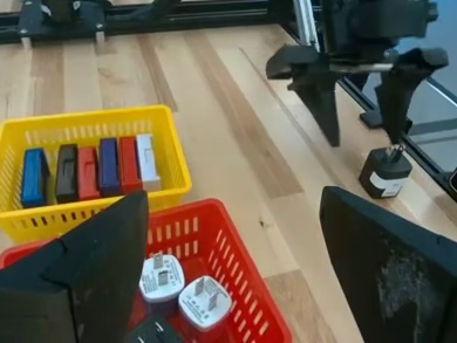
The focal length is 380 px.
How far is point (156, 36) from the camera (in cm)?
60.9
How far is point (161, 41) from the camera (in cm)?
59.9
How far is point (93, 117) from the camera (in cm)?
35.4
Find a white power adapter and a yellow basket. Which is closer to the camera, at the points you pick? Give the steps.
White power adapter: pixel (205, 301), depth ≈ 24.4 cm
Yellow basket: pixel (28, 225), depth ≈ 27.5 cm
Depths: 24.4 < 27.5
Answer: white power adapter
